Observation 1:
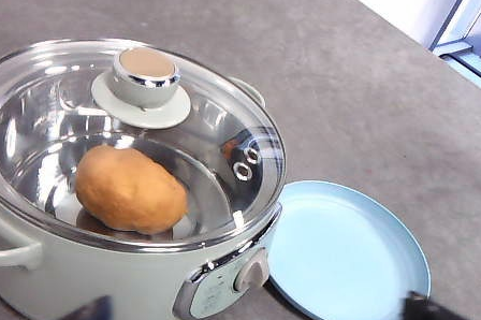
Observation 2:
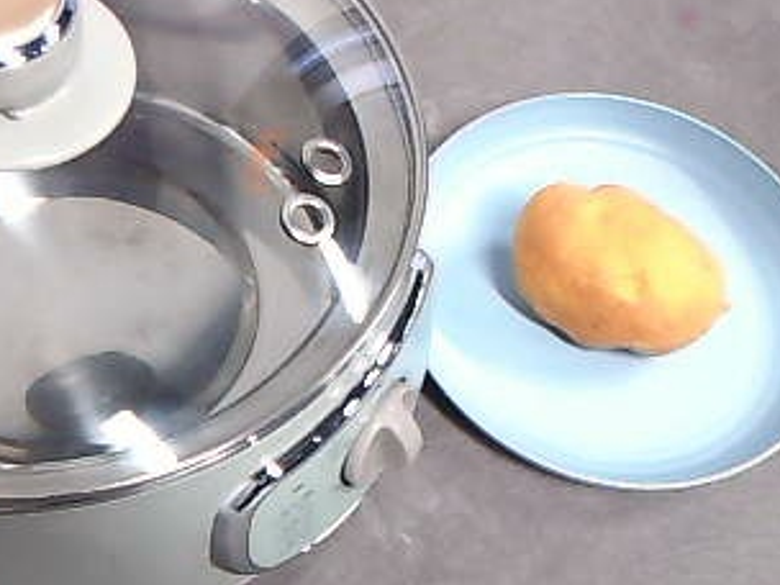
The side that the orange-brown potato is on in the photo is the right.
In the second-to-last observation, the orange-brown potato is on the left.
